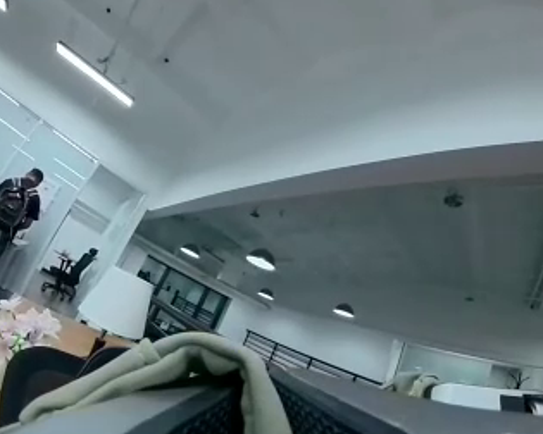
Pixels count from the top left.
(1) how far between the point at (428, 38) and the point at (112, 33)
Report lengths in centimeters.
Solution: 385.9cm
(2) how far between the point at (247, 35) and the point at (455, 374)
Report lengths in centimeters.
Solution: 789.0cm
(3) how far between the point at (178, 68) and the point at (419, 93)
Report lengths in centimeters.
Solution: 313.2cm
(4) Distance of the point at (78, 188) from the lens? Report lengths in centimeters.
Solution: 346.6cm
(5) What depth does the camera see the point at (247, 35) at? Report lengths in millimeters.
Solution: 2575mm
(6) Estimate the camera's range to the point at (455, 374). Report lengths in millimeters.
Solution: 4949mm
